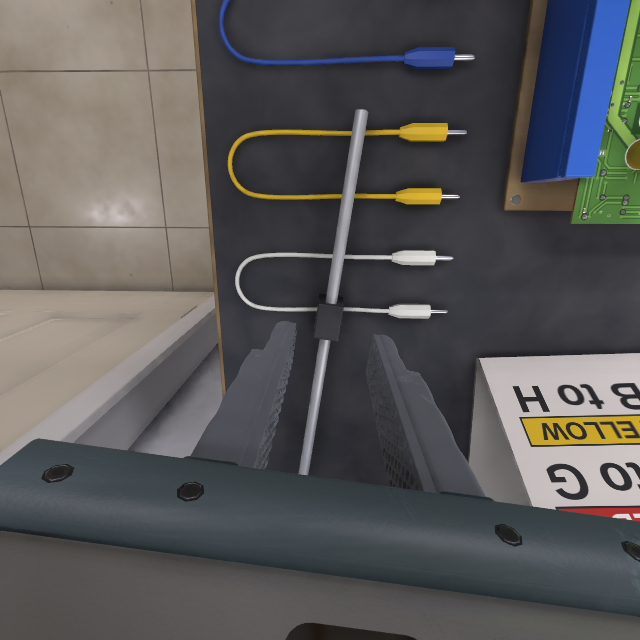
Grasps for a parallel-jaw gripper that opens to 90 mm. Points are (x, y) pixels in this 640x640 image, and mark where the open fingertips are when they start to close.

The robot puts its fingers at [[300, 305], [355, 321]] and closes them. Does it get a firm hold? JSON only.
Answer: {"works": true}

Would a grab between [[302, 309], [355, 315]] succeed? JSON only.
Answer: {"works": true}

